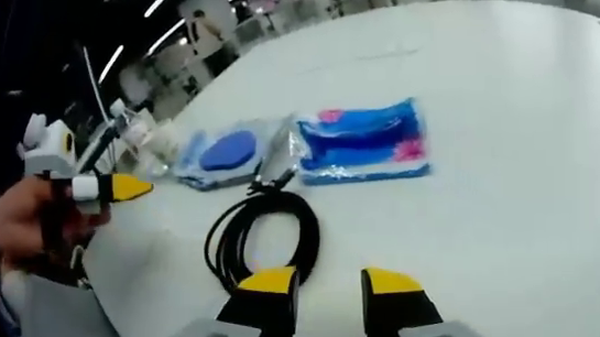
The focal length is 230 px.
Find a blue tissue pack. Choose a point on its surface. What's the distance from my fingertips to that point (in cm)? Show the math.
Where the fingertips would meet: at (342, 252), depth ≈ 12.8 cm
Blue tissue pack: at (356, 144), depth ≈ 23.3 cm
Forward = object depth - fingertip depth = 23.3 - 12.8 = 10.5 cm
Right of the fingertips ≈ 2.2 cm
Down from the fingertips ≈ -6.8 cm
Straight-line distance = √(forward² + right² + down²) = √(10.5² + 2.2² + (-6.8)²) = 12.7 cm
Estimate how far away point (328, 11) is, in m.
2.226
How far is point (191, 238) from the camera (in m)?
0.233
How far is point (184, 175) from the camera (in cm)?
32.0
